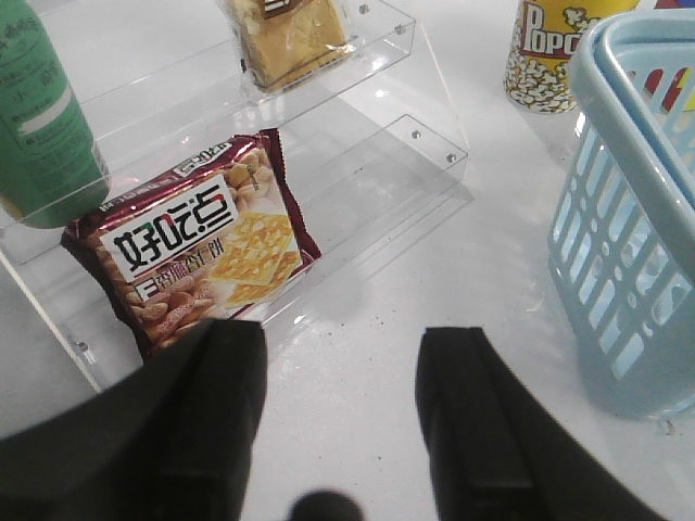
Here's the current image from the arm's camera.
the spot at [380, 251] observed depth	45 centimeters.
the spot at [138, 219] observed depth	31 centimeters.
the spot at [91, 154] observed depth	32 centimeters.
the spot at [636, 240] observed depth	30 centimeters.
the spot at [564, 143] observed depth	53 centimeters.
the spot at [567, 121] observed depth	56 centimeters.
